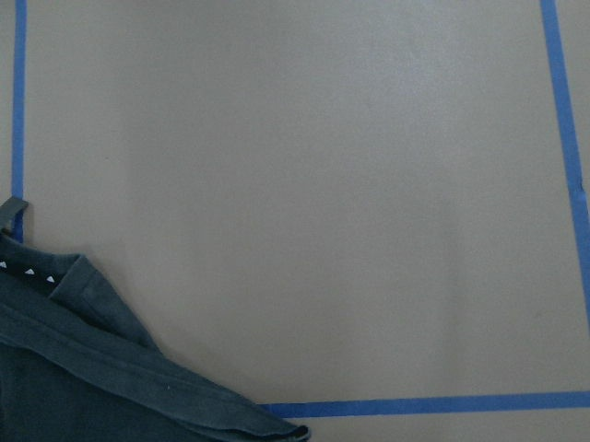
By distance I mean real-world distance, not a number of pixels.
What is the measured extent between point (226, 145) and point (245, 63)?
64mm

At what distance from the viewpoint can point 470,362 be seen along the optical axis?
0.894 feet

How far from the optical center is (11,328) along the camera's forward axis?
309 millimetres

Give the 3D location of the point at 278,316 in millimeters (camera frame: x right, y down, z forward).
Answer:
(-12, 66, 291)

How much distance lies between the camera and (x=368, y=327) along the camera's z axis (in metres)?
0.283

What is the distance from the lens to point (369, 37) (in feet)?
1.016

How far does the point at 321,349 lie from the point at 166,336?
10.9cm

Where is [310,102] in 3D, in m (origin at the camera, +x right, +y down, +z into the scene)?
(0.010, -0.085, 0.309)

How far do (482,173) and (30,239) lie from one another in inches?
13.06

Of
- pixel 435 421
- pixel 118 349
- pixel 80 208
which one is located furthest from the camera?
pixel 80 208

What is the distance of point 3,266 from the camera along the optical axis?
316 mm

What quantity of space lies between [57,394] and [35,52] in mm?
266

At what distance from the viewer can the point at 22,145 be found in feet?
1.094

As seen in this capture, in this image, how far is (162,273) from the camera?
305mm

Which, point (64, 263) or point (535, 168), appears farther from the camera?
point (64, 263)

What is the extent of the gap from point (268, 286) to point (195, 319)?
56 millimetres

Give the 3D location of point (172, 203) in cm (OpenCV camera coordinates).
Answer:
(-9.0, -1.1, 31.1)

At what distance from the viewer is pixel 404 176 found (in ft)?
0.963

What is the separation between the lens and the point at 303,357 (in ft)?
0.936

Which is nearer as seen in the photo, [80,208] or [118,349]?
[118,349]

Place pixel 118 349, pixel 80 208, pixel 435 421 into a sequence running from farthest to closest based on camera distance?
pixel 80 208
pixel 118 349
pixel 435 421

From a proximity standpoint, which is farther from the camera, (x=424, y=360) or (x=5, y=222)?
(x=5, y=222)

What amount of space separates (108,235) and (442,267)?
0.239m
